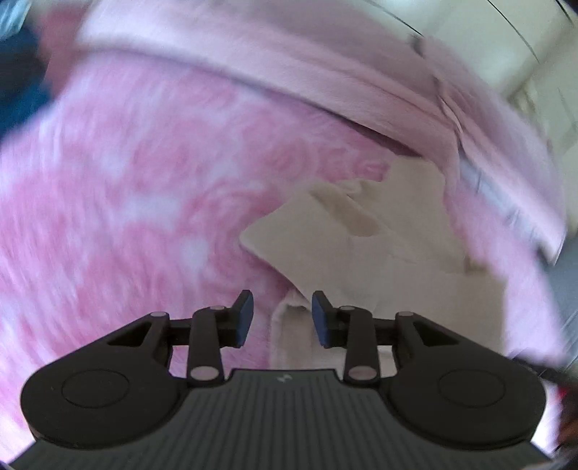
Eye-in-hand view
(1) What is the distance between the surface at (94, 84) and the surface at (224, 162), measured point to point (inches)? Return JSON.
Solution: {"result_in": 8.7}
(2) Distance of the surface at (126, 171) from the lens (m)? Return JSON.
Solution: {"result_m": 0.208}
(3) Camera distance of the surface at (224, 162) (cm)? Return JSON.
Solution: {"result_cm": 26.3}
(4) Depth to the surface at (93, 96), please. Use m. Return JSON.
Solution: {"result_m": 0.232}
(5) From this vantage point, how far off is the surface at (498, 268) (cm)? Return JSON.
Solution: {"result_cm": 43.4}
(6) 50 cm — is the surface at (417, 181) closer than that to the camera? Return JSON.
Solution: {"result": true}
